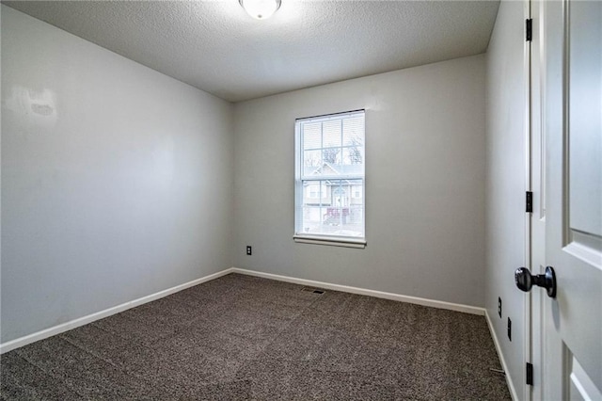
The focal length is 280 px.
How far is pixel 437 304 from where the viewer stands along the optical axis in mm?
2830

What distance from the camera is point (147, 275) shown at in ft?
9.80

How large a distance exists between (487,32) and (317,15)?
1.45m

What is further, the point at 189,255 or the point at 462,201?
the point at 189,255

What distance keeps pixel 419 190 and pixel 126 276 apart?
3134 millimetres

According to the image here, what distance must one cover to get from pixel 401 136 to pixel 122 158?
288 cm

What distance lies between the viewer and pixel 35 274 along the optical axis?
2.17m

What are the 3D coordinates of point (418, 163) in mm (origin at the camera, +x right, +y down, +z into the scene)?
(1234, -392, 2916)

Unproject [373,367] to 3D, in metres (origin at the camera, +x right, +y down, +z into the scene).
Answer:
(0.49, 1.12, 1.85)

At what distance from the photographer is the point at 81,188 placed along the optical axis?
2.44 m

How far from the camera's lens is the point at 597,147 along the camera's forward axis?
1.57ft

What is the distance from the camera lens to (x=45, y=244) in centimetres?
223

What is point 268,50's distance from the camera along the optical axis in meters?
2.62

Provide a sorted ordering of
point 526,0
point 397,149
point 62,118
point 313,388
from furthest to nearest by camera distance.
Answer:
point 397,149
point 62,118
point 313,388
point 526,0

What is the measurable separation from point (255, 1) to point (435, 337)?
9.34 feet

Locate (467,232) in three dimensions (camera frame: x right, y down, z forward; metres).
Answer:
(1.63, 0.31, 2.71)

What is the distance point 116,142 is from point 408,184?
2993 mm

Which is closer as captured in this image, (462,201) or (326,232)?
(462,201)

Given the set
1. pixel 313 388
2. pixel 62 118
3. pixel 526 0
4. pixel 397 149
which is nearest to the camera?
pixel 526 0

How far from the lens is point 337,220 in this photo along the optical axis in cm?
345

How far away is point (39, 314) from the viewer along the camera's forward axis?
7.20 ft

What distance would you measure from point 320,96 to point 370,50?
0.94 metres
